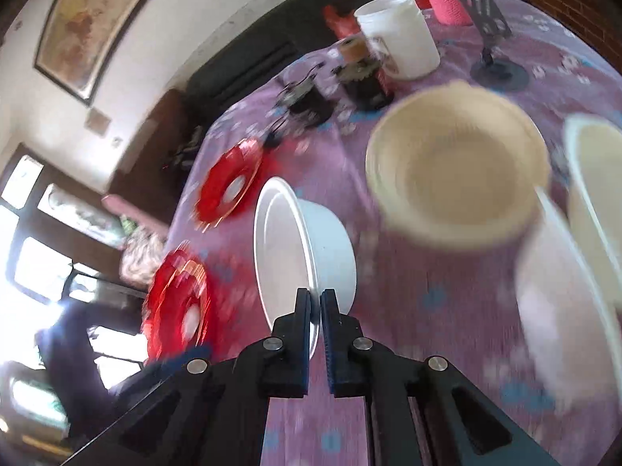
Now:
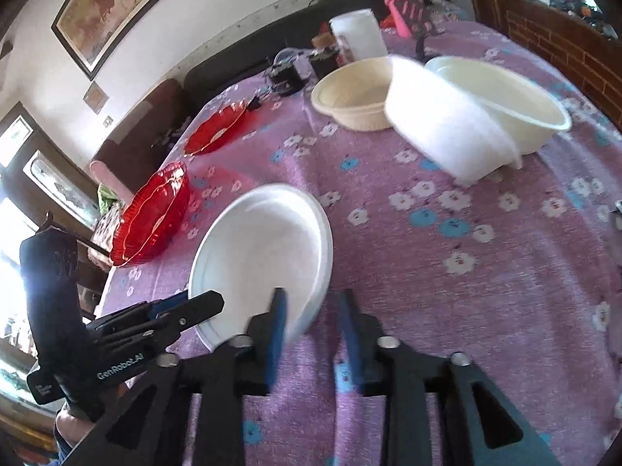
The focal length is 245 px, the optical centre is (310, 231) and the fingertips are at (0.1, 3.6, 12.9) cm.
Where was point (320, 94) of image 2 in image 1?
[376, 162]
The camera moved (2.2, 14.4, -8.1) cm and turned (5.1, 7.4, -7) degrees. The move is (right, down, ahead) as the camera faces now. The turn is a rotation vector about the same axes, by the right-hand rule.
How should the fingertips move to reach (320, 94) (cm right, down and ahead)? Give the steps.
In image 1: (376, 162)
Lens distortion: too large to triangulate
Depth ~ 27.4 cm
Right of the camera ~ 1.2 cm
Down from the camera ~ -17.3 cm
Offset = (right, down, depth) - fingertips = (1.2, -17.3, 27.4) - (0.1, 3.6, 12.9) = (1.1, -20.9, 14.5) cm
Between the fingers? no
